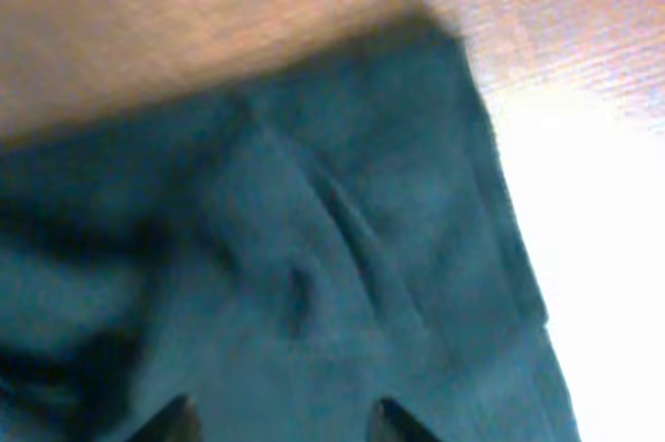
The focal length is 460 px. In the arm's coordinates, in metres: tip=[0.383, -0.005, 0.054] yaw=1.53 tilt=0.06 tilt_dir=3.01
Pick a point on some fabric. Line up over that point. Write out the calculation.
Fabric: at (248, 251)
Where the gripper would land: (282, 290)
Error right in the picture: about -0.012 m
Error up in the picture: about 0.014 m
Picture right, in the arm's axes = (cos(yaw), sin(yaw)) = (cos(1.53), sin(1.53)) = (0.041, 0.999)
Picture up, in the arm's axes = (-sin(yaw), cos(yaw)) = (-0.999, 0.041)
Move = error right * picture right + error up * picture up = -0.012 * (0.041, 0.999) + 0.014 * (-0.999, 0.041) = (-0.014, -0.011) m
Goal = tip + move = (0.383, -0.005) + (-0.014, -0.011) = (0.369, -0.016) m
Distance to move = sqrt((-0.014)^2 + (-0.011)^2) = 0.018 m
Already lined up (within 0.02 m)? 0.018 < 0.02, so yes
